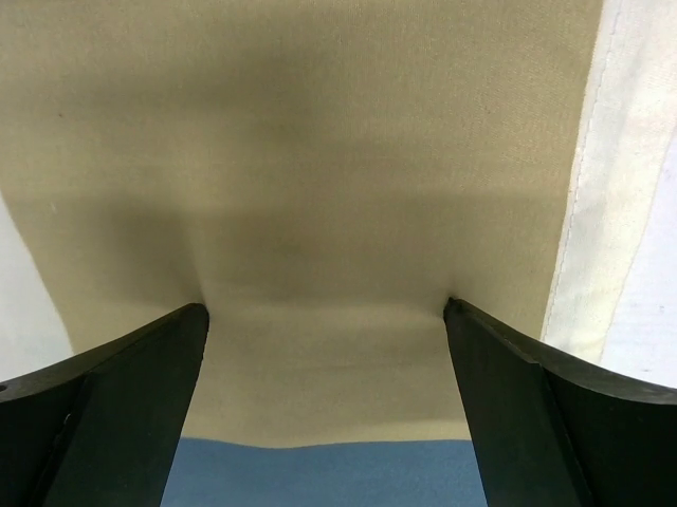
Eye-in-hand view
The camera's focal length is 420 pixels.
the spot at pixel (488,201) distance from viewpoint = 135 mm.
larger camera distance the tan cloth @ (318,158) or the spot at pixel (144,344) = The tan cloth @ (318,158).
more distant: the spot at pixel (391,361) or the spot at pixel (589,152) = The spot at pixel (391,361).
the spot at pixel (209,32) depth value = 119 mm.
estimated depth of the spot at pixel (288,290) = 152 mm.
sensor-to-spot at pixel (132,164) distance = 137 mm.
